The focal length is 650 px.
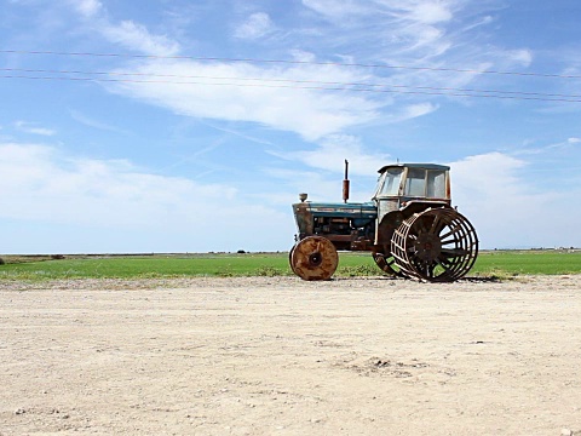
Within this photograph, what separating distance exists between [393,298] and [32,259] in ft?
171

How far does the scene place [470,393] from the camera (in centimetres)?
478

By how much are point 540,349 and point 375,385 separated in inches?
91.5

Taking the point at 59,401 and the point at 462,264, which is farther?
the point at 462,264

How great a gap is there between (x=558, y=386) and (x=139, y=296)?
899cm

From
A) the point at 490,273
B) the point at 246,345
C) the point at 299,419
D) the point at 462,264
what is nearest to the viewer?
the point at 299,419

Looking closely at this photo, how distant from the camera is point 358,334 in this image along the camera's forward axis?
738 cm

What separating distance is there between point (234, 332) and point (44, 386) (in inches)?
112

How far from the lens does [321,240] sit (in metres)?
17.8

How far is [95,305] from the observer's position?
1061 cm

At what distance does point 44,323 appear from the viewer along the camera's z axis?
8350 millimetres

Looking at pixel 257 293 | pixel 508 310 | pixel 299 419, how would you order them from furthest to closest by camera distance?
pixel 257 293 → pixel 508 310 → pixel 299 419

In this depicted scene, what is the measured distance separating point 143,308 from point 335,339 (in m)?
4.21

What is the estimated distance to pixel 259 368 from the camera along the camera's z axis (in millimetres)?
5592

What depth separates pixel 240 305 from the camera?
34.6 feet

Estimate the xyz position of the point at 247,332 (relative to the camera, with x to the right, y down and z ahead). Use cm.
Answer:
(-50, 133, 757)

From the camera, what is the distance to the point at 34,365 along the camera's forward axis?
5.77 metres

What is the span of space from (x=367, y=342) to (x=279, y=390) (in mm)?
2194

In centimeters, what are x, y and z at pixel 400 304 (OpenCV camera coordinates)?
(183, 144, 1078)

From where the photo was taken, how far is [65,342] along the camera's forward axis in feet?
22.8

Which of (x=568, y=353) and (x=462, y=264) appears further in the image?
(x=462, y=264)

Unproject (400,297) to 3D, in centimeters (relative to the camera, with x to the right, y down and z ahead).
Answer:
(208, 150, 1225)
